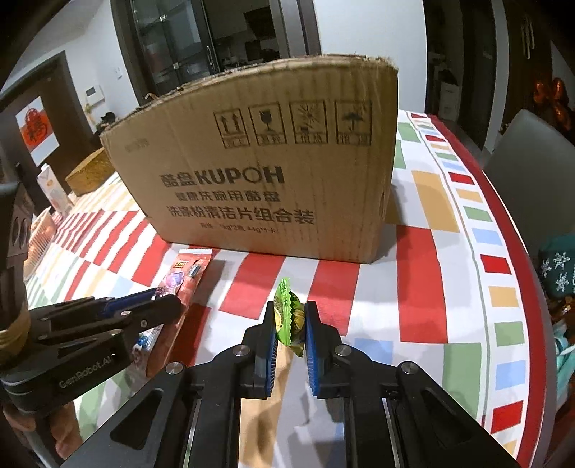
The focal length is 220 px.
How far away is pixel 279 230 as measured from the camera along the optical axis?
0.17 metres

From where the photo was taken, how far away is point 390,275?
0.562 ft

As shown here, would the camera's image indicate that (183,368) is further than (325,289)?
No

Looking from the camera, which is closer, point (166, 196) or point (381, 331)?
point (381, 331)

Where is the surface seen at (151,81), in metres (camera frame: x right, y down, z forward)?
(-1.209, -1.441, 1.219)

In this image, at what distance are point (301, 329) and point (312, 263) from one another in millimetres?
88

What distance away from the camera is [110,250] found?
0.26 meters

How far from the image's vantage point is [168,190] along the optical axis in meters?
0.16

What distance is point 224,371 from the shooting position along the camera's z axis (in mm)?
66

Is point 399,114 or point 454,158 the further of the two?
point 399,114

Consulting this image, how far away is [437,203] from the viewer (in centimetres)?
21.5

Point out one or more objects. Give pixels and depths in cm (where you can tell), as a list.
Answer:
- box [268, 180]: 13.1 cm
- carton [53, 189]
- grey chair [531, 180]
- woven basket [92, 172]
- pink packet [183, 273]: 16.6 cm
- small green candy wrapper [285, 306]: 10.5 cm

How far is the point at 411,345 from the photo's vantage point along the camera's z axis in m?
0.13

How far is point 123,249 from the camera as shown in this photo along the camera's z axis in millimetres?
252

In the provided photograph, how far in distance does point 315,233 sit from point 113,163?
0.644 ft

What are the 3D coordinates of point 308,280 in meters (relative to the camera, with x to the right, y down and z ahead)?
(0.014, 0.027, 0.182)

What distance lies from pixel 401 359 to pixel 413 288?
0.06 meters

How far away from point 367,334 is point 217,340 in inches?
4.51
